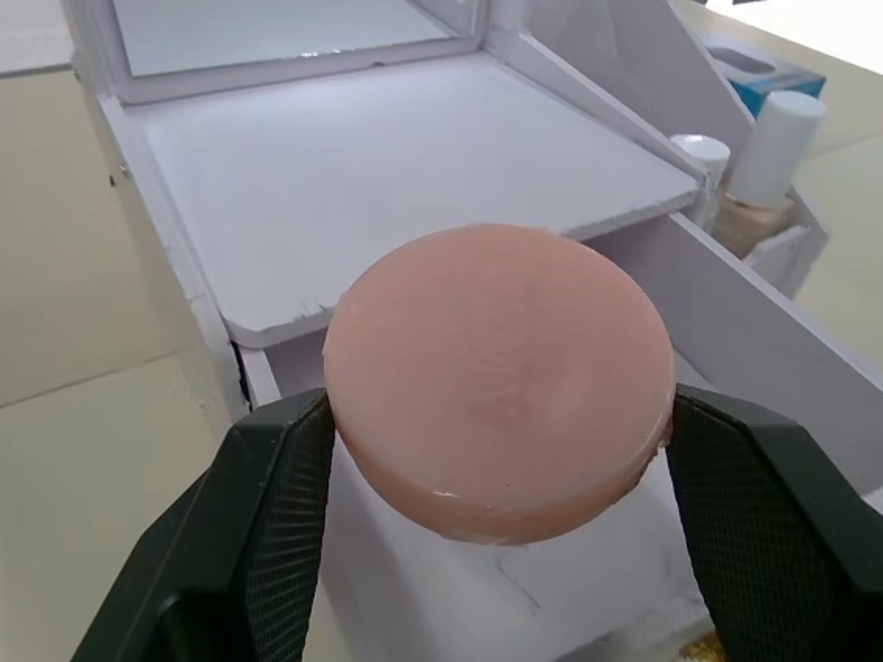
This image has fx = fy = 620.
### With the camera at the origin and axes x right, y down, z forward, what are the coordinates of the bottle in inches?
(5.5, -2.4, 10.6)

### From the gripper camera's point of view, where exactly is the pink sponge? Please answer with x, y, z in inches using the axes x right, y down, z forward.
(0.4, 0.1, 3.7)

